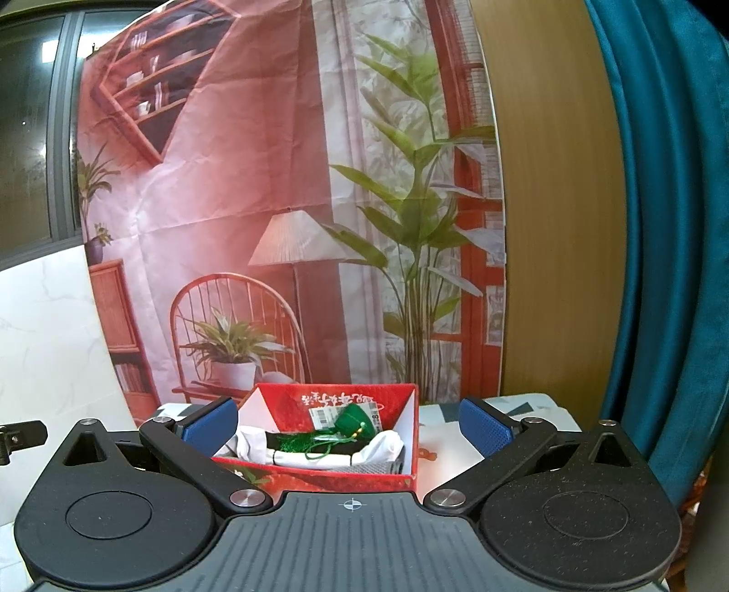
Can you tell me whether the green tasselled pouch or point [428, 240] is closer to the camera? The green tasselled pouch
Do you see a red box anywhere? Yes
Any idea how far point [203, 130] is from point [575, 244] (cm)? 95.9 cm
